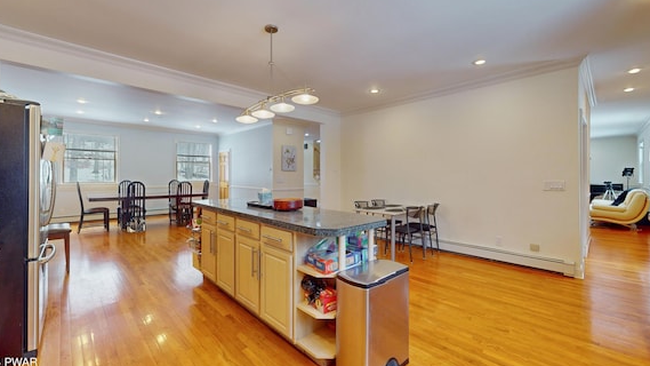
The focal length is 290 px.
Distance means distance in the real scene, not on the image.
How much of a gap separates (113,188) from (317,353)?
813 cm

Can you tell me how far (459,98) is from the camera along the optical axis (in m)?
4.38

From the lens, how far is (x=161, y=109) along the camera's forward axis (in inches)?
239

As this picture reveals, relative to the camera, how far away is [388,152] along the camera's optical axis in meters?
5.41

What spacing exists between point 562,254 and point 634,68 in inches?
101

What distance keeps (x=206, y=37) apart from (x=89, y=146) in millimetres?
6683

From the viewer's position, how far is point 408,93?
4.77 metres

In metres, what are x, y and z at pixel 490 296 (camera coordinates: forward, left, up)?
(2.92, -1.66, -1.13)

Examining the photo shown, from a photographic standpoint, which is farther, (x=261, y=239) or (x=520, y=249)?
(x=520, y=249)

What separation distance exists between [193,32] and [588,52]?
419 cm

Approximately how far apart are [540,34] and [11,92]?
7.40 m

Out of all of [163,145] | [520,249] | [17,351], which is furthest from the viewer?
[163,145]

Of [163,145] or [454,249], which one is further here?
[163,145]

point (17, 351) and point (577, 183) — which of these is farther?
point (577, 183)

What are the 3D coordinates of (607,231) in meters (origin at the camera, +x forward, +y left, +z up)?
(6.15, -6.04, -1.03)

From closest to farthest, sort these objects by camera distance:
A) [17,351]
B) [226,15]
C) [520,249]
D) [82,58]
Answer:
1. [17,351]
2. [226,15]
3. [82,58]
4. [520,249]

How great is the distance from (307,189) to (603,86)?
6668mm

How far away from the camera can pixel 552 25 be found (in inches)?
102

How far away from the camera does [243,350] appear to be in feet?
6.86

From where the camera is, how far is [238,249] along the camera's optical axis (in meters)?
2.60

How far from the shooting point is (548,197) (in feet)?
11.8

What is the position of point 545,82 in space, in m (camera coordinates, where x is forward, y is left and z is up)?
(3.57, -2.77, 1.26)

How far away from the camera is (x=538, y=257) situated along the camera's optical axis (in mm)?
3688
